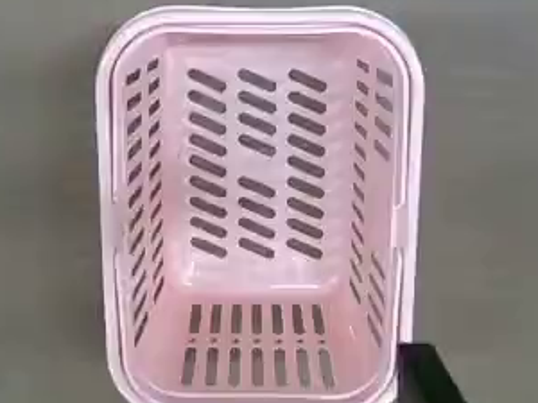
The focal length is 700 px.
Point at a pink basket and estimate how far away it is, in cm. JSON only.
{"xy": [260, 131], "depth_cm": 57.9}
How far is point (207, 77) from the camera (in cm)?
57.1
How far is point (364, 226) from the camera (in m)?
0.52
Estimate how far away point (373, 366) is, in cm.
47.6
